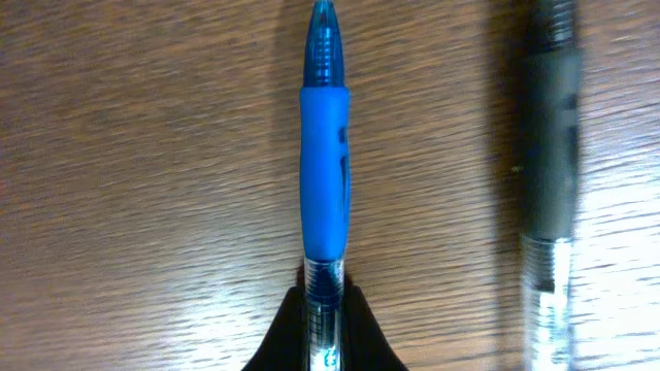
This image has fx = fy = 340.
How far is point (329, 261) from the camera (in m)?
0.08
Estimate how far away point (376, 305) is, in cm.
9.7
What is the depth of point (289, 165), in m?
0.09
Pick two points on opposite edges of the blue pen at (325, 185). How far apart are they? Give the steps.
Physical span ~ 1.2 cm
Edge pixels: (300, 185), (350, 185)
Apparent span = 350 - 300 = 50 px
